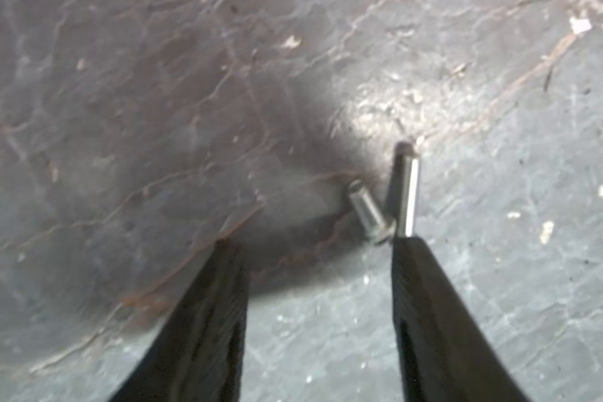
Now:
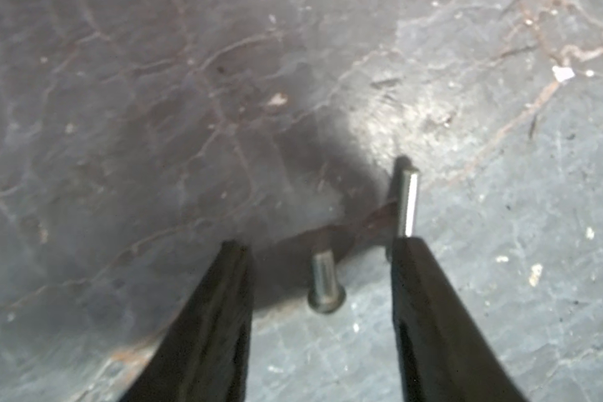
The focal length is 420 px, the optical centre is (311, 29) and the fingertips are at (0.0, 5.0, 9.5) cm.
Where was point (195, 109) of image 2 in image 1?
[208, 49]
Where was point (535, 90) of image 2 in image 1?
[552, 41]
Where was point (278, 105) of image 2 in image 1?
[291, 48]
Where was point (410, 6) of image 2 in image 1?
out of view
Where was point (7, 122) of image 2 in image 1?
[18, 56]
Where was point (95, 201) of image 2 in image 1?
[106, 140]
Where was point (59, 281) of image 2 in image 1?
[70, 222]
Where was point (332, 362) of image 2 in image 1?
[342, 313]
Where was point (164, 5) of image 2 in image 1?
out of view
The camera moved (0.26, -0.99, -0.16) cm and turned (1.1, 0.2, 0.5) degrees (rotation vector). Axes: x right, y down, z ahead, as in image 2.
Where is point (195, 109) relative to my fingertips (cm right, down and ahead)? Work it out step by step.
Match in image 1: (208, 49)
Lens distortion: small
Without the rotation = (208, 49) rotated by (-1.1, -0.2, -0.5) degrees = (207, 58)
Shift in y = 58 - 109 = -51 px
Pixels from centre = 58 - 29 = 29 px
Depth = (focal length * move down - pixels from centre * move ahead) / shift = (420 * (-0.99) - 29 * (-0.16)) / (-51) = (-415.8 - (-4.64)) / (-51) = -411.16 / (-51) = 8.1 cm
Right of the camera = (x - centre x) * depth / focal length = (195 - 311) * 8.1 / 420 = -2.2 cm
Down from the camera = (y - centre y) * depth / focal length = (109 - 29) * 8.1 / 420 = 1.5 cm
Offset = (right, down, depth) - fingertips = (-2.2, 1.5, 8.1) - (0.0, 5.0, 9.5) = (-2.2, -3.5, -1.4) cm
If I closed now, would that point be between the fingertips? no
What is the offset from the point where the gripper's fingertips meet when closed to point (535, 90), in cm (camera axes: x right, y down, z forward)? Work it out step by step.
Match in image 1: (552, 41)
Lens distortion: small
Without the rotation = (552, 41) rotated by (-1.1, -0.2, -0.5) degrees = (550, 47)
Shift in y = 47 - 90 = -43 px
Pixels from centre = 47 - 29 = 18 px
Depth = (focal length * move down - pixels from centre * move ahead) / shift = (420 * (-0.99) - 18 * (-0.16)) / (-43) = (-415.8 - (-2.88)) / (-43) = -412.92 / (-43) = 9.6 cm
Right of the camera = (x - centre x) * depth / focal length = (535 - 311) * 9.6 / 420 = 5.1 cm
Down from the camera = (y - centre y) * depth / focal length = (90 - 29) * 9.6 / 420 = 1.4 cm
Offset = (right, down, depth) - fingertips = (5.1, 1.4, 9.6) - (0.0, 5.0, 9.5) = (5.1, -3.6, 0.1) cm
If I closed now, would that point be between the fingertips? no
